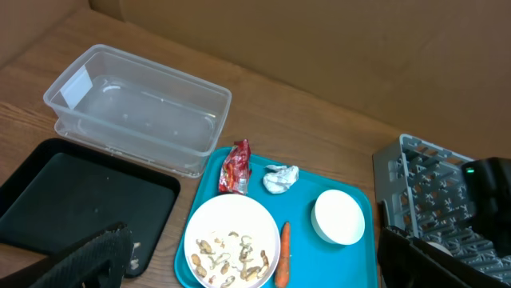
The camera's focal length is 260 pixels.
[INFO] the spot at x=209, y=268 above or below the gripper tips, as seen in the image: Below
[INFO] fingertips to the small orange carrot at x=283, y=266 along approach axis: 26.7 centimeters
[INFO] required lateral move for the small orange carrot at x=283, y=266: Right
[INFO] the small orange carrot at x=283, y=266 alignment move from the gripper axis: Right 5.0 centimeters; down 34.9 centimeters
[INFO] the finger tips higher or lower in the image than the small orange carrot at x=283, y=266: Higher
